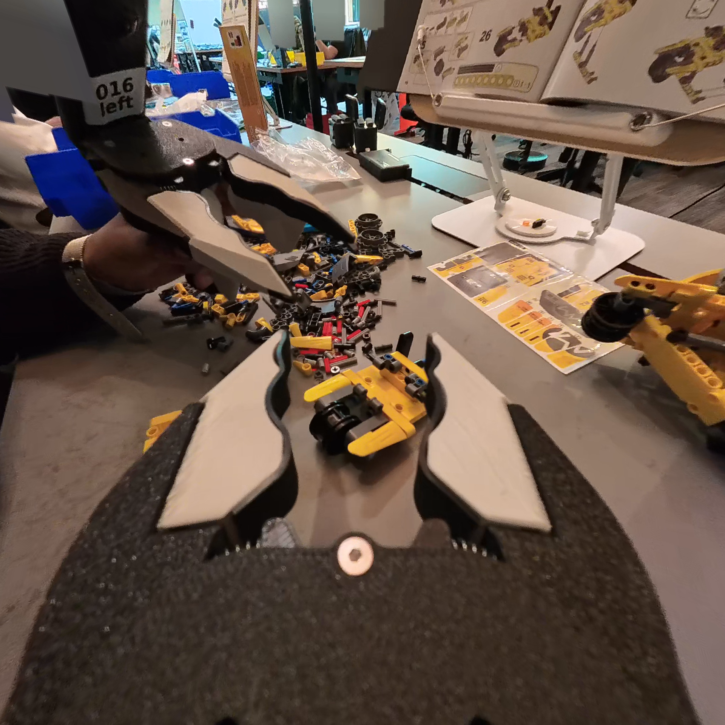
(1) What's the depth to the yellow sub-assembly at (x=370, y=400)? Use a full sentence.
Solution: In this image, the depth of the yellow sub-assembly at (x=370, y=400) is roughly 7.9 inches.
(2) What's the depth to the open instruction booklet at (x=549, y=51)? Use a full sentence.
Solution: In this image, the depth of the open instruction booklet at (x=549, y=51) is roughly 9.8 inches.
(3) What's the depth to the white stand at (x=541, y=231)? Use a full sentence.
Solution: In this image, the depth of the white stand at (x=541, y=231) is roughly 15.2 inches.
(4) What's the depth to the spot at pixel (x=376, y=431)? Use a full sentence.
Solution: In this image, the depth of the spot at pixel (x=376, y=431) is roughly 7.5 inches.
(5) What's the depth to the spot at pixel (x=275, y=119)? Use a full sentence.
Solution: In this image, the depth of the spot at pixel (x=275, y=119) is roughly 46.6 inches.
